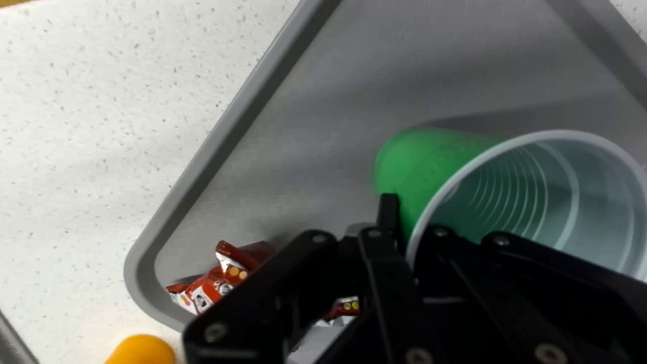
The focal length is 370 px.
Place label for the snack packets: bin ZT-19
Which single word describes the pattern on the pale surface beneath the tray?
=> Speckled
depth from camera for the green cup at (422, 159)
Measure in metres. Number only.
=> 0.156
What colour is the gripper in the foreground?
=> Mostly black
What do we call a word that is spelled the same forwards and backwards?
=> It is called a palindrome.
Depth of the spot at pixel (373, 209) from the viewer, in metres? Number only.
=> 0.152
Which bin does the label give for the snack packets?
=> Bin ZT-19
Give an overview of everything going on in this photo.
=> A black gripper is at a green cup with a pale interior, which lies tipped over in a grey tray. Shiny red snack packets sit in a corner of the tray. The tray rests on a pale speckled surface, with a rounded orange object just outside it.
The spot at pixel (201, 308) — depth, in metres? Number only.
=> 0.287
